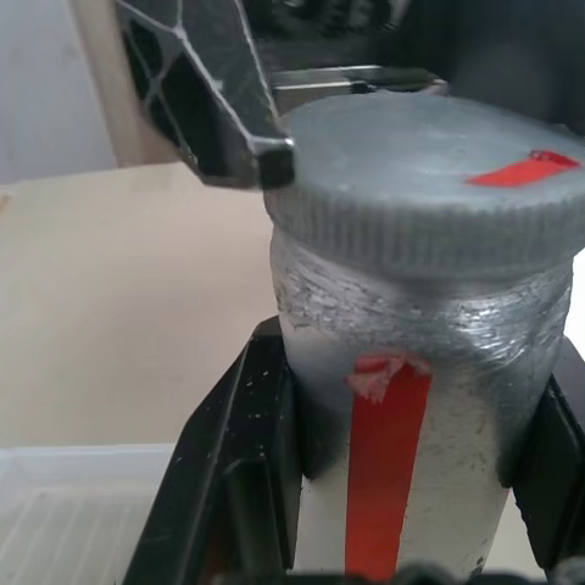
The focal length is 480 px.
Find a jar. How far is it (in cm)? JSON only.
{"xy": [416, 402], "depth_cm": 6.0}
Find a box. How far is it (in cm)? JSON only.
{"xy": [71, 512], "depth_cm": 22.5}
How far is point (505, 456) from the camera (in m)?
0.071
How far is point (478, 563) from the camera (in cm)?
9.1
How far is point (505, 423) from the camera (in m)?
0.065
